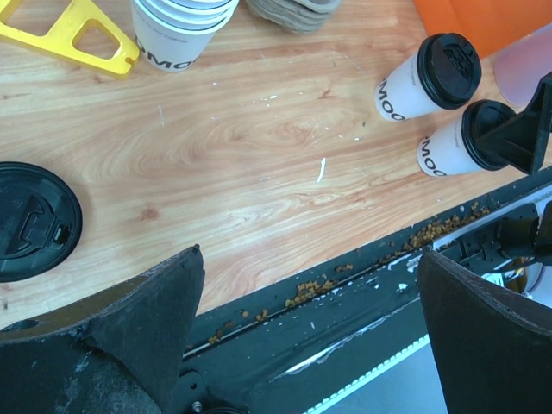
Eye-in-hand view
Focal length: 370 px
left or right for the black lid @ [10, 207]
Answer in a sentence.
Relative to the gripper, the black lid @ [10, 207] is on the left.
